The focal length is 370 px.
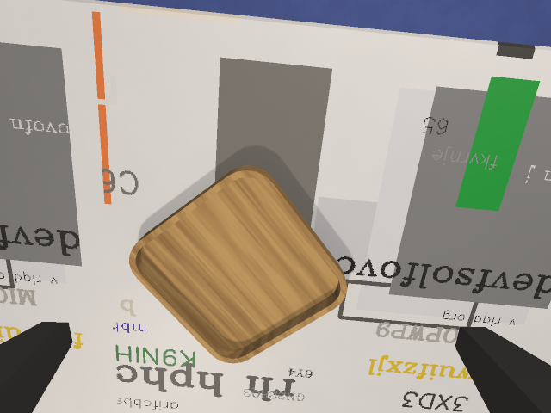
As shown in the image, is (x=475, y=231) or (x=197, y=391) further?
(x=197, y=391)

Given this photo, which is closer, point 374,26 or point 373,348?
point 373,348

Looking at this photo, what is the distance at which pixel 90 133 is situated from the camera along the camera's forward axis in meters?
0.225

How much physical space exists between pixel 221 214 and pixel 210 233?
1.6 cm

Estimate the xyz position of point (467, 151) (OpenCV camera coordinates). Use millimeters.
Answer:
(117, -34, 225)

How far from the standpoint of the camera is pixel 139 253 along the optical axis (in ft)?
0.802

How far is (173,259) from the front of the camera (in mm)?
250

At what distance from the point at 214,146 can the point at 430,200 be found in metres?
0.142

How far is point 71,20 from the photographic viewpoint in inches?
8.04

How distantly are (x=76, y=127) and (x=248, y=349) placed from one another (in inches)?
7.43

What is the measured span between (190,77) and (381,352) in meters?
0.235

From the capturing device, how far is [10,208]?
0.243 meters

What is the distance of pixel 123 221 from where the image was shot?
0.803 feet

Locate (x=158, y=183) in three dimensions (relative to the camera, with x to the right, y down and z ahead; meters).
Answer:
(-0.075, -0.015, 0.235)

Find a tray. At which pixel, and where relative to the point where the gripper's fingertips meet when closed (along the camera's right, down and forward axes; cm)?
(239,266), offset (-2.2, 0.7, 15.5)

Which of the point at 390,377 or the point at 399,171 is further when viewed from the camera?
the point at 390,377

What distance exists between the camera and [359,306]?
264 mm

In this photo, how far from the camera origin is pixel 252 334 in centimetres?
27.0
